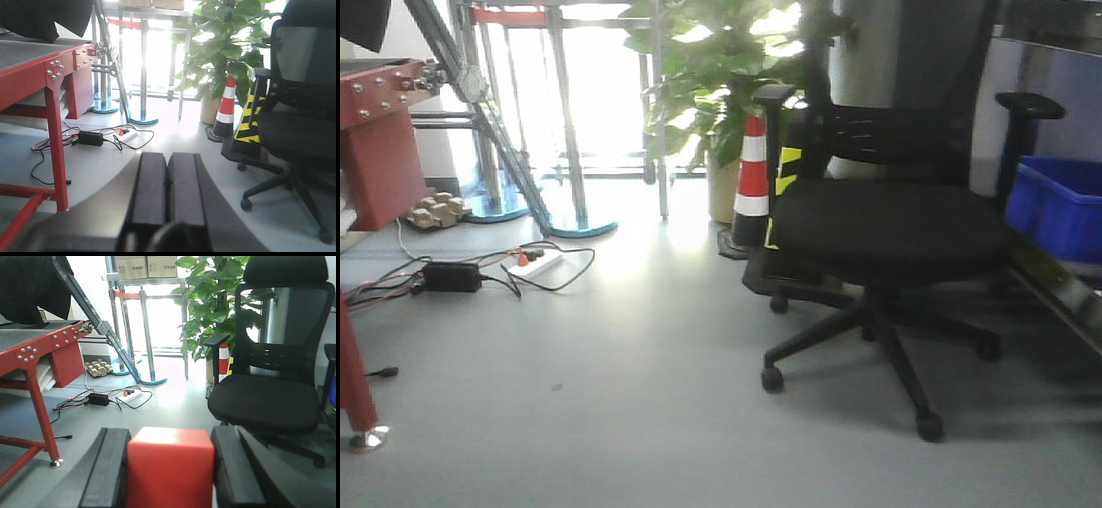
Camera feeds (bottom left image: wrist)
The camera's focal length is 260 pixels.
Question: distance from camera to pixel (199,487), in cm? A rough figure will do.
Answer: Somewhere near 9 centimeters.

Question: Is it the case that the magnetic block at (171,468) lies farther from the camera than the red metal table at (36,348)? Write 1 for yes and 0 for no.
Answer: 0

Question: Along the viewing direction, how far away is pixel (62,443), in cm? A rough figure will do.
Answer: Estimated at 176 centimeters.

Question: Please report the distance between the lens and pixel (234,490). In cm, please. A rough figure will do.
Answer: The camera is 7 centimeters from pixel (234,490).

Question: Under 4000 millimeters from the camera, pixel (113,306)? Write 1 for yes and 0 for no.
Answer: 1

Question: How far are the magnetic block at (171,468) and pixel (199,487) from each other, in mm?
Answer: 12 millimeters or so.

